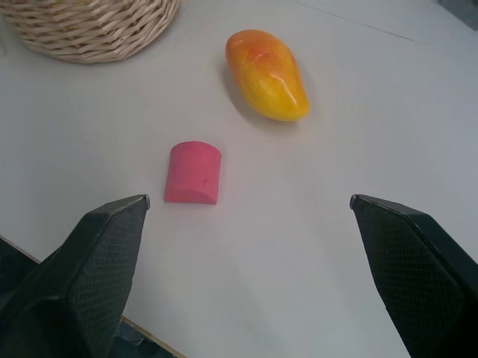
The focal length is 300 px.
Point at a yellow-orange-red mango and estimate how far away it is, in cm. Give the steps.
Position in the image: (263, 65)
Edges: (239, 87), (296, 64)
Size in the image = sqrt((296 - 239)^2 + (87 - 64)^2) = 61 px
Actual size: about 5.5 cm
Depth = focal length * actual size / size in the image = 300 * 5.5 / 61 = 27.0 cm
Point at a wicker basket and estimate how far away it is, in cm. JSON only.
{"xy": [85, 31], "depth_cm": 27.5}
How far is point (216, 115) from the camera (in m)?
0.290
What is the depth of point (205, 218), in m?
0.244
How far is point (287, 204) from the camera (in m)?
0.247
